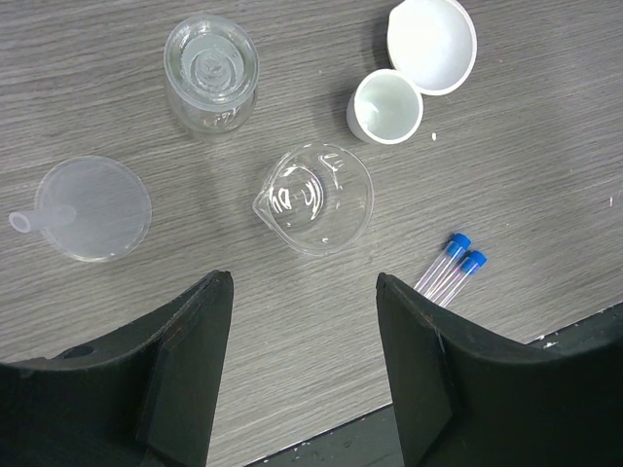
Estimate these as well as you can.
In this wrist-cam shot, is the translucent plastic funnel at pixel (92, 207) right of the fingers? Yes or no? no
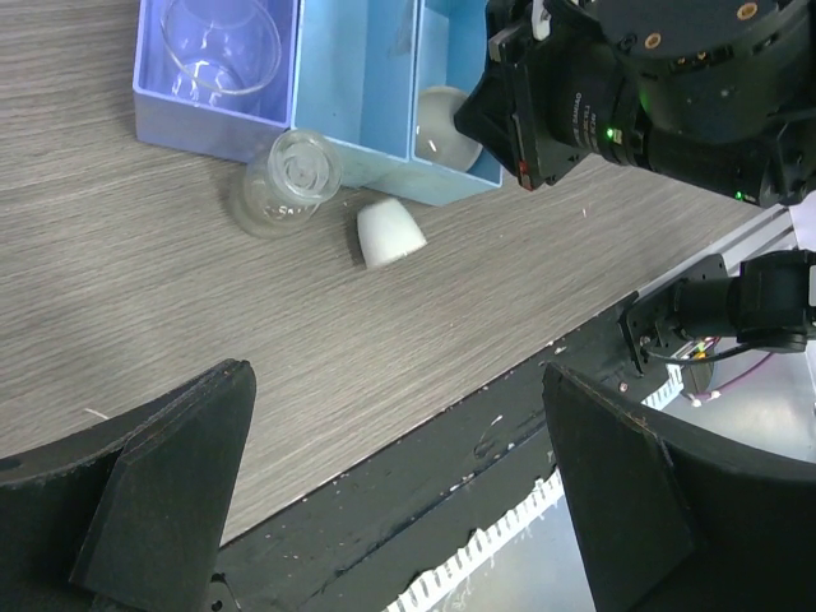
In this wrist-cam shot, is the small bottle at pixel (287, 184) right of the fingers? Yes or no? no
